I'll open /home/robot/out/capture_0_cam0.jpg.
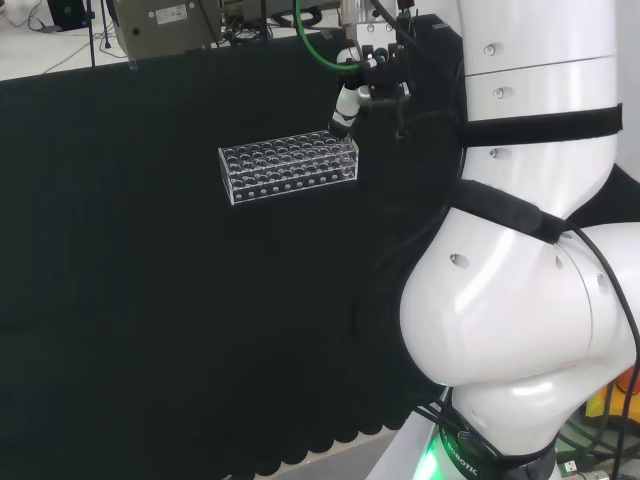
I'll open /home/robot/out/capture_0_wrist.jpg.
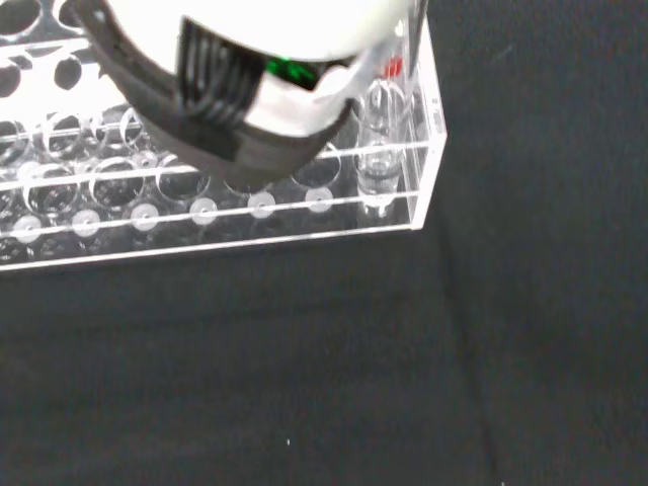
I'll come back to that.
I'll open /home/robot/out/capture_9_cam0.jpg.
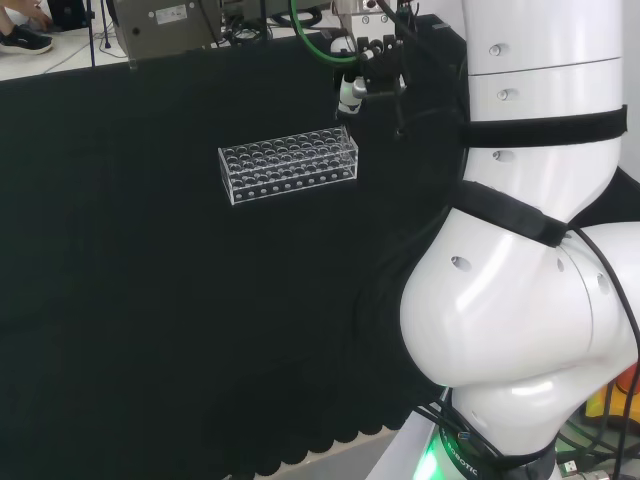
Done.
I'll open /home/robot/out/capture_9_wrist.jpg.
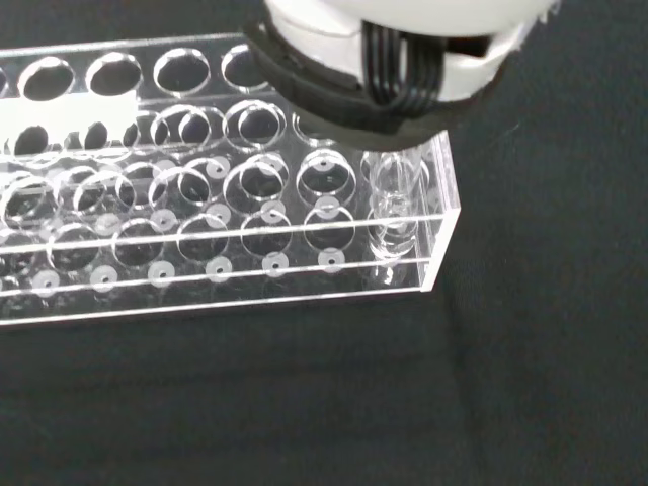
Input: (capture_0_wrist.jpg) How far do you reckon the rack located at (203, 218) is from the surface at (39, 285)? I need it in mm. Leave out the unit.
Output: 71
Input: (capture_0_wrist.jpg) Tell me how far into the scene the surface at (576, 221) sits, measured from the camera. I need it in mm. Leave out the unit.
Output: 254
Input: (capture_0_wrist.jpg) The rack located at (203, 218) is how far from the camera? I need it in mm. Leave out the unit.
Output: 259
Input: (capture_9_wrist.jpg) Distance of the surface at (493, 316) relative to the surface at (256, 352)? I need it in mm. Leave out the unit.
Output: 99
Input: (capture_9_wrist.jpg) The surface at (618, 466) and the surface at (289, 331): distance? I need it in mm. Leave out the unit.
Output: 135
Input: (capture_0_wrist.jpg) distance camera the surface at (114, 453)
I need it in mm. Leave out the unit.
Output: 230
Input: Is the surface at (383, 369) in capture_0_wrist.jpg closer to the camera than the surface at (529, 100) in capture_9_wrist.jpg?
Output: yep
